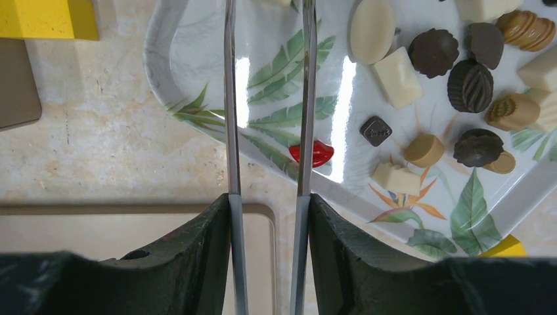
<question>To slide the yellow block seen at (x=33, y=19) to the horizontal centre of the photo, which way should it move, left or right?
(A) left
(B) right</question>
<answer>(B) right</answer>
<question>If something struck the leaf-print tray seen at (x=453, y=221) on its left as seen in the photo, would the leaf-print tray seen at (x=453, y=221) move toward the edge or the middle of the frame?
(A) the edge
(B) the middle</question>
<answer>(A) the edge</answer>
